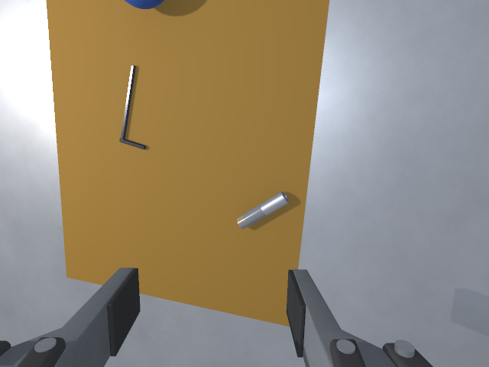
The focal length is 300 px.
Side offset from my fingertips to the battery? Answer in centimeters. Number only. Use signs: + is right.
=> +2.9
Wrist camera view: which way, up or down, to aim the gripper at the hex key?
=> up
What's the lateral misalignment of pixel (463, 342) relative to the jaws? Answer in centimeters. Number only. Use signs: + is right.
=> +18.0
Gripper aimed at pixel (272, 221), within 2 centimetres?
=> No.
Tell me the distance from the viewpoint to the battery. Answer in centimeters. Number only.
=> 23.3
Based on this wrist cam shot, is the hex key left of where the TCP is now?
=> Yes.
Determine if the end effector, advanced 7 centimetres along its pointing direction, would still be short of the hex key.
=> Yes.
